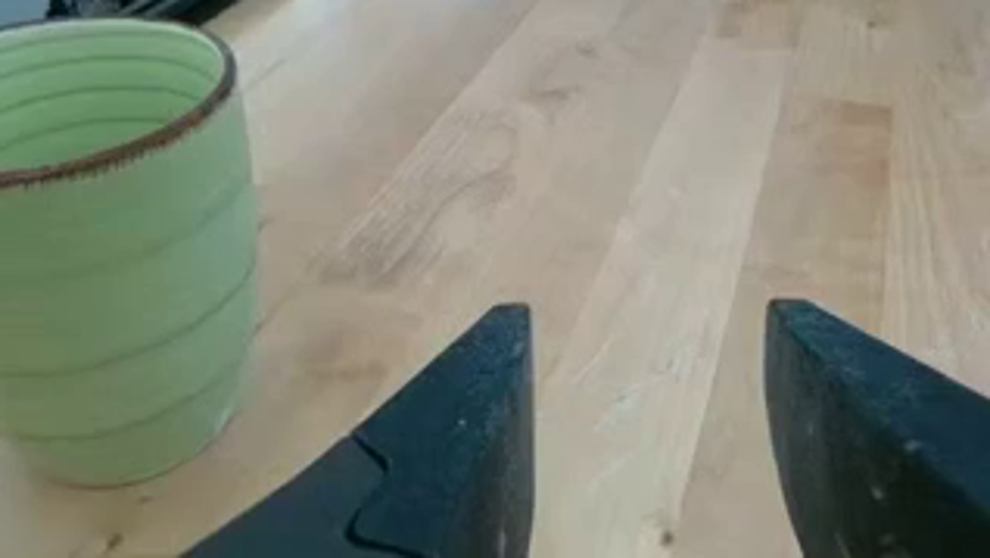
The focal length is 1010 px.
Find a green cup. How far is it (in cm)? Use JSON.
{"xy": [54, 210], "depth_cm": 20.9}
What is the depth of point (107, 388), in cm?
24.0
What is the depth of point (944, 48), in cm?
50.6
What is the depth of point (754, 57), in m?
0.50
